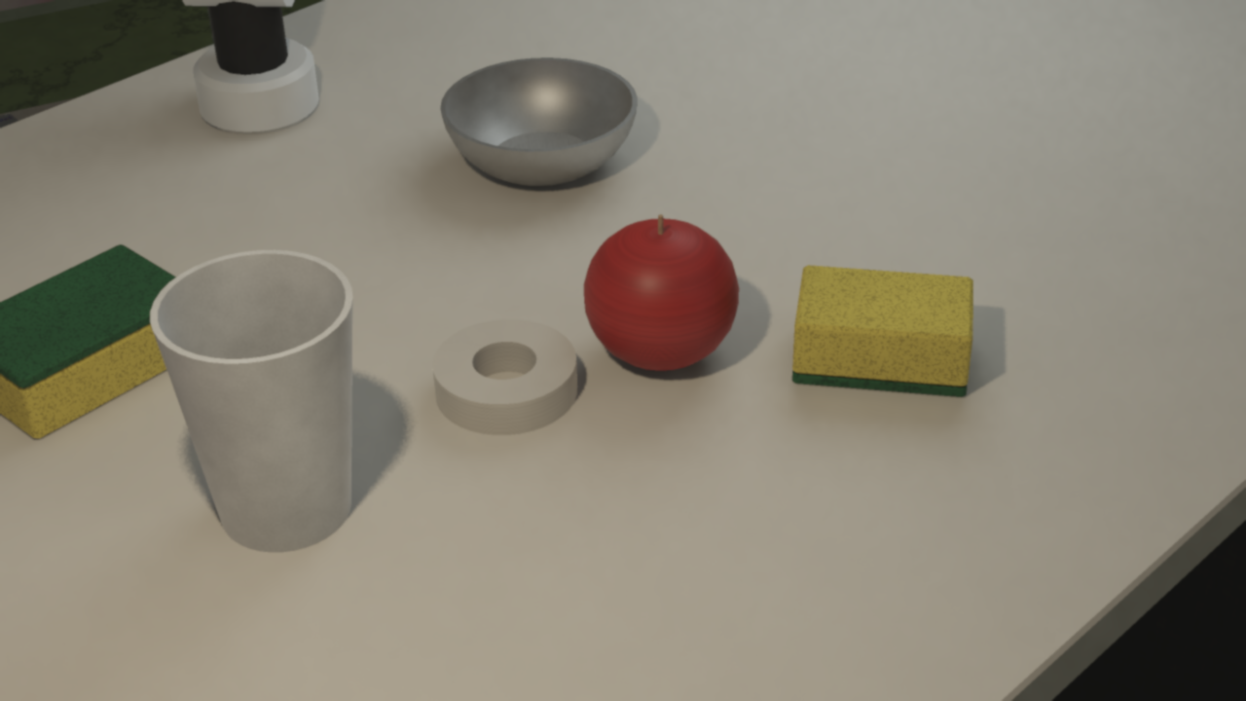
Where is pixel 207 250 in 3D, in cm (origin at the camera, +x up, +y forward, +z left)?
(5.6, 101.9, 23.4)

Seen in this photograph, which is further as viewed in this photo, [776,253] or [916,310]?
[776,253]

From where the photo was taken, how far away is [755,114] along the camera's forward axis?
113.6 centimetres

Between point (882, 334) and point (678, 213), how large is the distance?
0.199 meters

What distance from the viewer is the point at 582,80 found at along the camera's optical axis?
111.1cm

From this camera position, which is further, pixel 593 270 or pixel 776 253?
pixel 776 253

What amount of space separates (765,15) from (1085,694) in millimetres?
813

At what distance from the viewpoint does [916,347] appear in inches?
34.77

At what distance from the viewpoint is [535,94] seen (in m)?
1.118

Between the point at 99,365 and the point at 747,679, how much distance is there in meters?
0.364

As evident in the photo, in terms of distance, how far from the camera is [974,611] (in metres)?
0.776

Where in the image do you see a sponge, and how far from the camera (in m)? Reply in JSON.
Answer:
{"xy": [884, 330], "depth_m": 0.882}

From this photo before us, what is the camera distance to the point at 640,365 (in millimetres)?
901

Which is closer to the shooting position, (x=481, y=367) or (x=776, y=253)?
(x=481, y=367)

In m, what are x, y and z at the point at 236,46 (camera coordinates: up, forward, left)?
(0.186, 1.105, 0.236)

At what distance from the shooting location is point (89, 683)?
75.1 cm

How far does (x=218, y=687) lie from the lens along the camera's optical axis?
2.454ft

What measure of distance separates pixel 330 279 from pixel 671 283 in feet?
0.561
